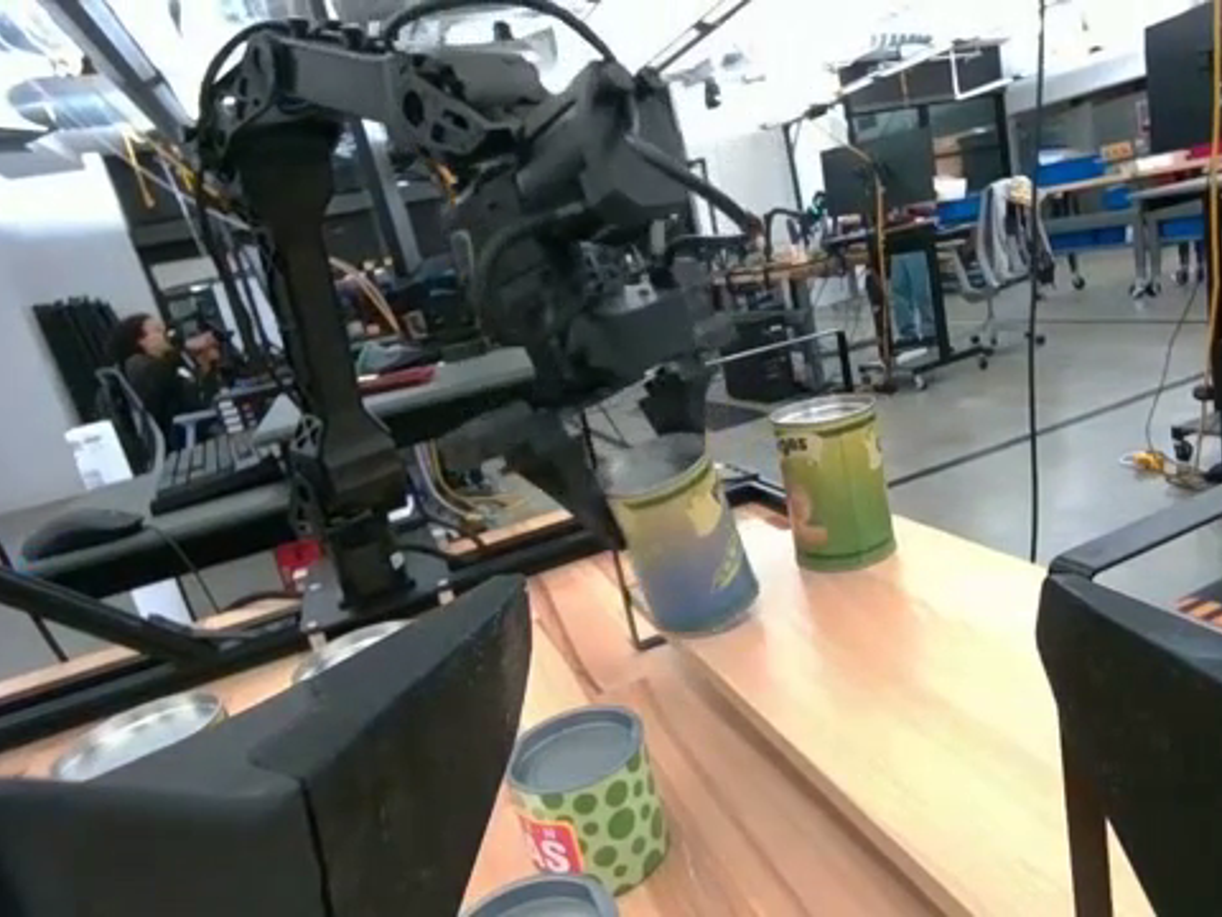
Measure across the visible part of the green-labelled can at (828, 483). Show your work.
Physical size ≈ 6.2 cm
Opposite edges: (786, 492), (884, 473)
Size in the image = √((884 - 786)² + (492 - 473)²) = 100 px
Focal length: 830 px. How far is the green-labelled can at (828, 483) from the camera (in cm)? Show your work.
Depth = focal length × physical size / size in the image = 830 × 6.2 / 100 = 51.5 cm
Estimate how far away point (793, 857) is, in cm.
35.8
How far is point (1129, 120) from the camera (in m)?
4.586
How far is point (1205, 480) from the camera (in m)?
2.642
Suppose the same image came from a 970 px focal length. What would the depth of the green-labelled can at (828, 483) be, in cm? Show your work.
Depth = focal length × physical size / size in the image = 970 × 6.2 / 100 = 60.1 cm
